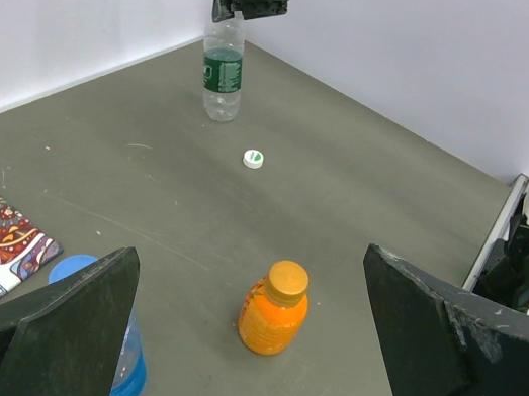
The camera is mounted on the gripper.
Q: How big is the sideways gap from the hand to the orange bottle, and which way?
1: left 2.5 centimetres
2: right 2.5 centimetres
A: 2
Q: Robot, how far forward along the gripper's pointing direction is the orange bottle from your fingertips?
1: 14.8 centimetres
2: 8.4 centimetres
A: 2
